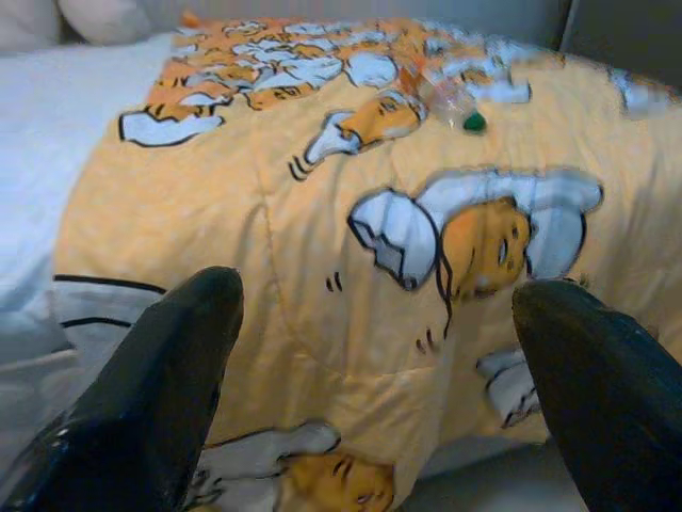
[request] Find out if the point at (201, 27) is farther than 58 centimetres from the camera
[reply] yes
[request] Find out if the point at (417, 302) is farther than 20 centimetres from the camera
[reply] yes
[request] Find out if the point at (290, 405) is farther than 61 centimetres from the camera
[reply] no
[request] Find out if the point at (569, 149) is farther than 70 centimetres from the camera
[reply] no
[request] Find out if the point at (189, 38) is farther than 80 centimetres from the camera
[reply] yes
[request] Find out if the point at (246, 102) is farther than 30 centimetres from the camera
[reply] yes
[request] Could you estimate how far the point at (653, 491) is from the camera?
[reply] approximately 6.2 centimetres
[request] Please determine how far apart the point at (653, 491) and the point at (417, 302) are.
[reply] approximately 39.8 centimetres
